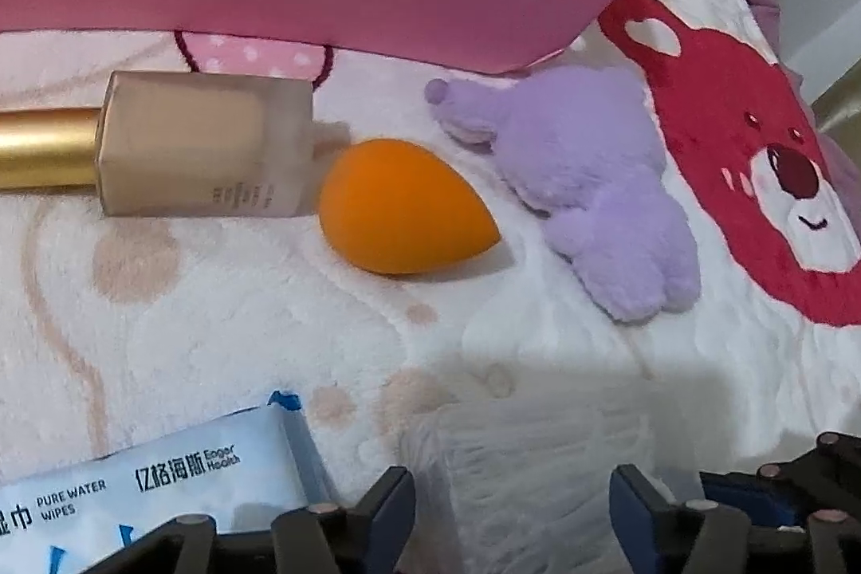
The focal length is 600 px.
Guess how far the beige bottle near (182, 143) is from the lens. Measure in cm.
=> 13.7 cm.
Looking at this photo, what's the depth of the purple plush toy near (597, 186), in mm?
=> 196 mm.
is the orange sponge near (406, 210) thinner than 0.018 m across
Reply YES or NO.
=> NO.
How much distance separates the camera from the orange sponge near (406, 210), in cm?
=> 15.7 cm.
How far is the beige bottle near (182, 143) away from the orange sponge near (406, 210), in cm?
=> 6.5 cm.
